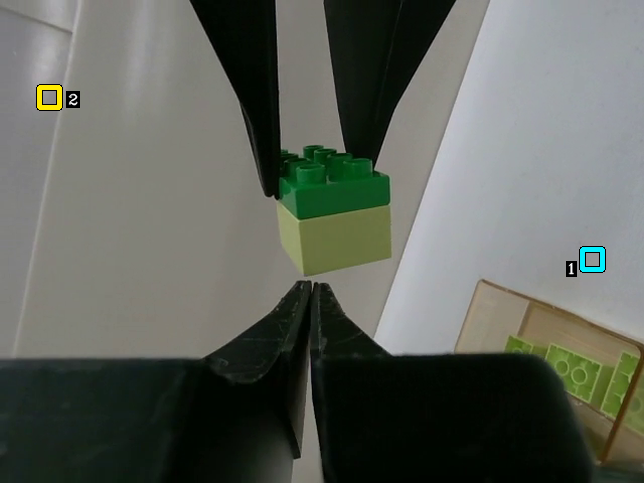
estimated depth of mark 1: 34.2 cm
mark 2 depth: 52.9 cm
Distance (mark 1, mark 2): 67.2 cm
